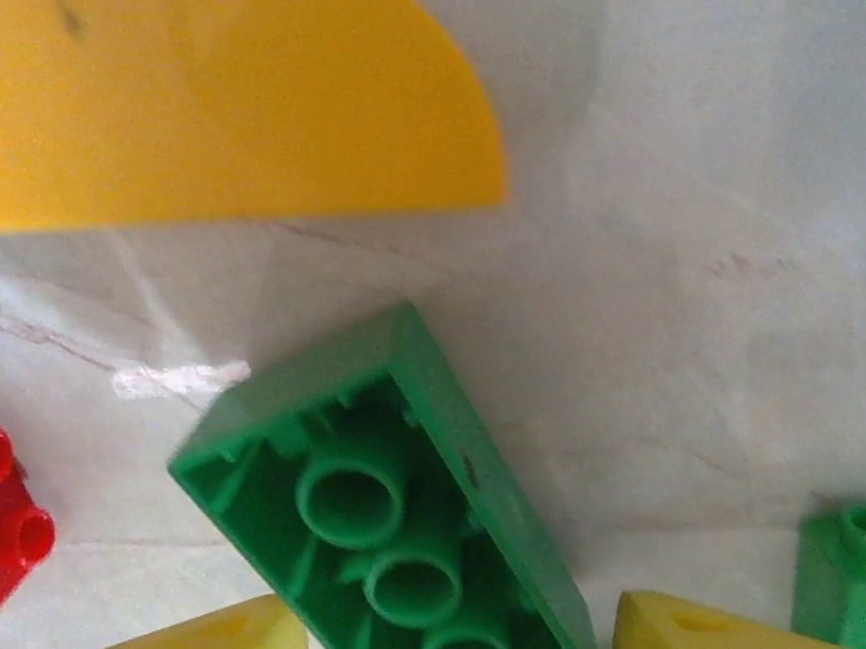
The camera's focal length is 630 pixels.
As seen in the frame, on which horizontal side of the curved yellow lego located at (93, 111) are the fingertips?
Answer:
right
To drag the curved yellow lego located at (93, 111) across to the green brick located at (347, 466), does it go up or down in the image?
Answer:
down
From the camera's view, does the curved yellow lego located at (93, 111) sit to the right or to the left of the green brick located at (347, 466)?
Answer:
left
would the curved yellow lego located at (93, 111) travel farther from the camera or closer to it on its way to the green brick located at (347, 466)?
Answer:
farther
